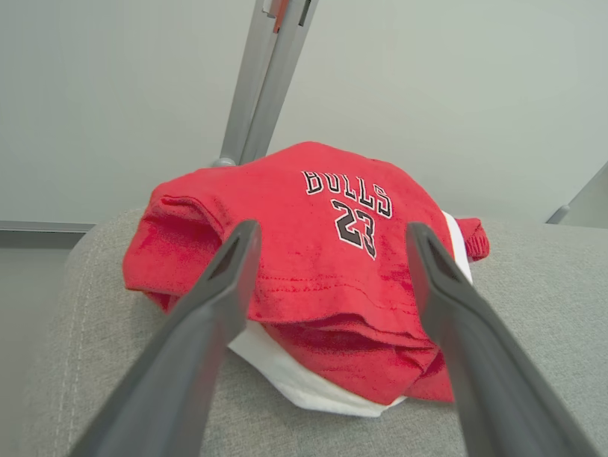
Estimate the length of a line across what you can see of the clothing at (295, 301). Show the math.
Actual size ≈ 14.6 cm
Edge pixels: (272, 384), (339, 149)
Size in the image = √((339 − 272)² + (384 − 149)²) = 244 px
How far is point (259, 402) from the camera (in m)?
0.204
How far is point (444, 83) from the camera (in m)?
0.653
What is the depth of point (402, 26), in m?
0.560
